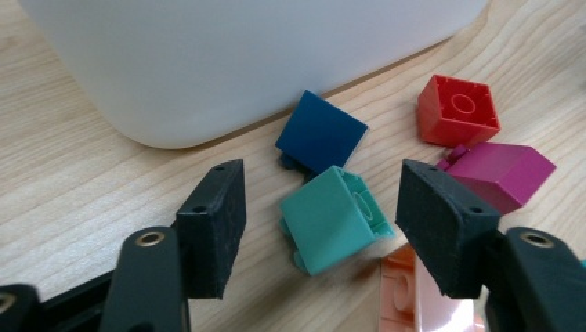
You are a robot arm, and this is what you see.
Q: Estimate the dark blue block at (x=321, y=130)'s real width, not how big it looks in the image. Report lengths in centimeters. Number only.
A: 3.1
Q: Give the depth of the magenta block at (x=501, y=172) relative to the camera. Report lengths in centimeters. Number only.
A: 12.4
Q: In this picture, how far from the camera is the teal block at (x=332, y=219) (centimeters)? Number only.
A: 11.0
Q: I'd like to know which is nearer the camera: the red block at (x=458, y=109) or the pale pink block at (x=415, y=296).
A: pale pink block
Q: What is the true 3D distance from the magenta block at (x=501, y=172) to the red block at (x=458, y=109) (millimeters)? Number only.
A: 42
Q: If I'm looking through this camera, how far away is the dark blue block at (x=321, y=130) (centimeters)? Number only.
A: 13.1
